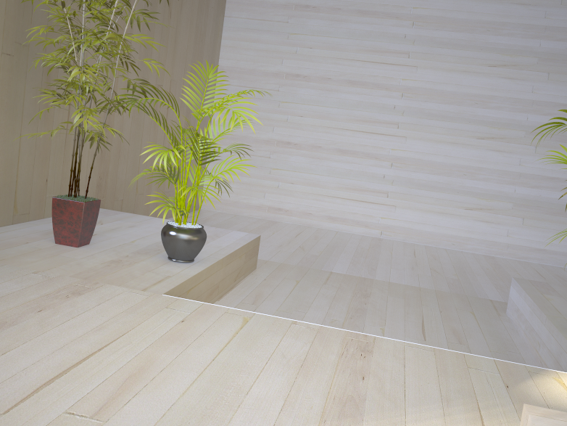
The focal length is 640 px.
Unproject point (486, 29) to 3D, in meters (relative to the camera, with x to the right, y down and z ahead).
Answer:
(2.24, -2.02, 7.11)

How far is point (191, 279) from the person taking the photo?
129 inches

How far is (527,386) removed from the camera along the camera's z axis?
2377mm

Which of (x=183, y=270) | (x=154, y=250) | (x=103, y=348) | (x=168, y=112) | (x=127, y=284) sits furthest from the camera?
(x=168, y=112)

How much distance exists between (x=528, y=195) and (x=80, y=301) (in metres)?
5.83

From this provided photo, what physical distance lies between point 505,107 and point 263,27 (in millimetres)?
2893

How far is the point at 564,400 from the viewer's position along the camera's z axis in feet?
7.50

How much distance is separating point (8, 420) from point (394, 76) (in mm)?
6428

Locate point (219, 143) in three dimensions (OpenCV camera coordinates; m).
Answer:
(-0.78, -0.85, 7.79)

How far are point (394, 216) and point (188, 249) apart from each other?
14.3 feet

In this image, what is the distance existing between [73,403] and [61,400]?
37 mm

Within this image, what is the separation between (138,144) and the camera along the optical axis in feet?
18.8

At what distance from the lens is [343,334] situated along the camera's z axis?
268 cm

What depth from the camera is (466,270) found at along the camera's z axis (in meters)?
6.18

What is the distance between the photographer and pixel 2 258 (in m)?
3.11

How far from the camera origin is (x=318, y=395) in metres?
2.02

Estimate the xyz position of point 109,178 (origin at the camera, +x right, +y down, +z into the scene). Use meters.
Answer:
(-1.44, -0.29, 5.24)

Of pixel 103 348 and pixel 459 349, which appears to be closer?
pixel 103 348

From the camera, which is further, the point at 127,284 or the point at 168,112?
the point at 168,112

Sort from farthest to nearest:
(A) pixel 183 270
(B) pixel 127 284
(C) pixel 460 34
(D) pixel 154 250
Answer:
(C) pixel 460 34, (D) pixel 154 250, (A) pixel 183 270, (B) pixel 127 284

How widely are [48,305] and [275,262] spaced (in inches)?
115

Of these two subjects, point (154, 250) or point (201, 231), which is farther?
point (154, 250)

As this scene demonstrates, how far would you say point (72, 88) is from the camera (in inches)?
156
